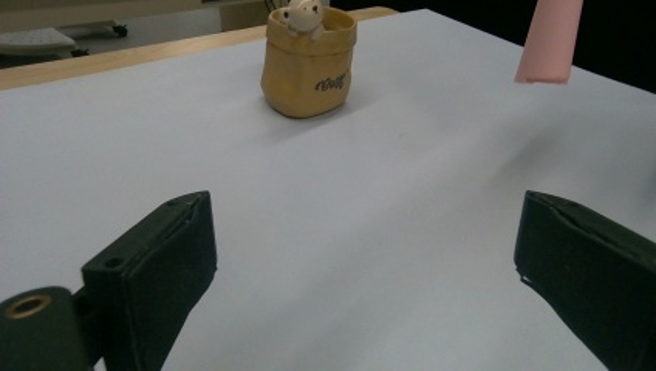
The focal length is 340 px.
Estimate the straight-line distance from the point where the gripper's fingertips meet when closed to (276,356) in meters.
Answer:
0.095

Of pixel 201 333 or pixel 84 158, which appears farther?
pixel 84 158

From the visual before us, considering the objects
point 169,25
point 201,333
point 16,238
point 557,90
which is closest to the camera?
point 201,333

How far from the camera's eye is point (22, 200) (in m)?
0.211

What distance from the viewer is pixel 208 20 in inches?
84.06

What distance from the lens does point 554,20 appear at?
21.3 centimetres

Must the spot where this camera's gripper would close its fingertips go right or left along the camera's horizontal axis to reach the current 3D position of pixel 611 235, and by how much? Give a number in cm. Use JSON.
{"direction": "right", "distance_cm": 4.9}

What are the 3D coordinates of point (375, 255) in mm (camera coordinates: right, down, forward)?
(29, 44, 209)

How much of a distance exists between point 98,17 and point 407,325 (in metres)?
1.478

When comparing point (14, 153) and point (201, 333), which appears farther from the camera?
point (14, 153)

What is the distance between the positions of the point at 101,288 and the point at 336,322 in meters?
0.137

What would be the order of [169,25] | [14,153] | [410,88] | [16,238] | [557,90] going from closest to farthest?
[16,238] → [14,153] → [410,88] → [557,90] → [169,25]

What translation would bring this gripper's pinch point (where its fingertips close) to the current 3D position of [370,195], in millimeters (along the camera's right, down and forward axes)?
(21, 0, 134)

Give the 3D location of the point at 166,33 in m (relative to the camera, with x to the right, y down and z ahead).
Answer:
(-0.936, -0.882, 1.925)

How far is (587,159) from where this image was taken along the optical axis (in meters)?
0.312

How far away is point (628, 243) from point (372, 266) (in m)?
0.146

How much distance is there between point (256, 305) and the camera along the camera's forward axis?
178 mm

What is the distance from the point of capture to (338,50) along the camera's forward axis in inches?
11.09

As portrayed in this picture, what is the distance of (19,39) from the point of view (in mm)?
1428

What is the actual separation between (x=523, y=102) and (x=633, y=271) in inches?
15.02

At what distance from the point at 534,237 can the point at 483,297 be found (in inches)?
5.03

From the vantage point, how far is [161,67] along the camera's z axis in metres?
0.357

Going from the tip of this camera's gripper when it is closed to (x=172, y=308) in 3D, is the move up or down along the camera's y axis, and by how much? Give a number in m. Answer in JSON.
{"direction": "down", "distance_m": 0.018}

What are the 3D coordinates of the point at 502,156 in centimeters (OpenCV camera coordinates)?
(15.6, -2.6, 30.1)

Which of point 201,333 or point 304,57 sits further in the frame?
point 304,57

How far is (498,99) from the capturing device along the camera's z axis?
0.383 m

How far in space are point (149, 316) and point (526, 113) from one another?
40.7cm
